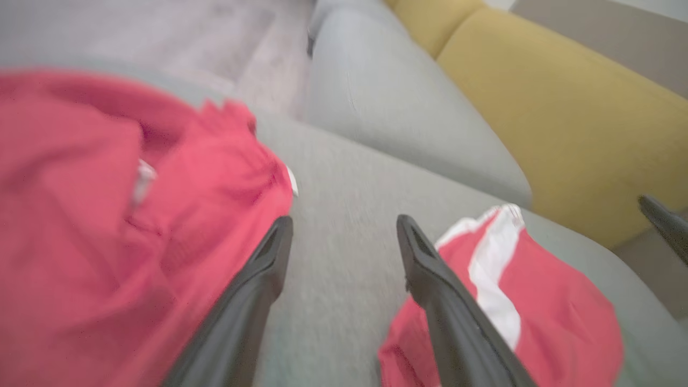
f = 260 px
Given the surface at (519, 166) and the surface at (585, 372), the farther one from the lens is the surface at (519, 166).
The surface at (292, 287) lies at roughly 165 mm from the camera.
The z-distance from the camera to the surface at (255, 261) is 80 mm.
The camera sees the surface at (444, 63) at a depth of 1310 mm.
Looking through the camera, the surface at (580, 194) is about 623 mm away.
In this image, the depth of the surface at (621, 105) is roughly 583 mm.
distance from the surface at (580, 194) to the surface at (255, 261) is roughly 816 mm
